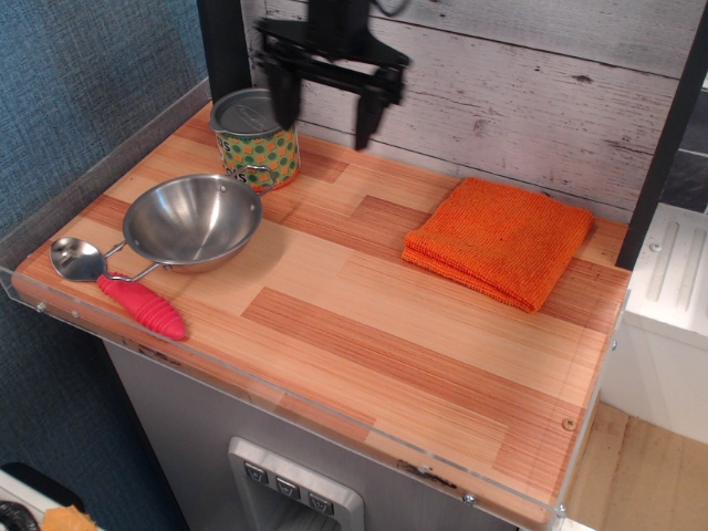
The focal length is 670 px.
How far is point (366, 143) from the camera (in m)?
0.453
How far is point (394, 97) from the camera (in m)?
0.431
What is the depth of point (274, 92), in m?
0.449
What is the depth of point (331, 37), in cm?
40.9
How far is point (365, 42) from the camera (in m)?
0.428
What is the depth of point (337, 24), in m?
0.402
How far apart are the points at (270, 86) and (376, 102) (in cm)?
7.4
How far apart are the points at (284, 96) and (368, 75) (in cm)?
5.8
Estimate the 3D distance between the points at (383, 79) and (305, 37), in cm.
5.4
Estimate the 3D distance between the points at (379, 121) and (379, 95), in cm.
4.1
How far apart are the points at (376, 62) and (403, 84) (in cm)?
2.6
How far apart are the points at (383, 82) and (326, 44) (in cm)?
4.2
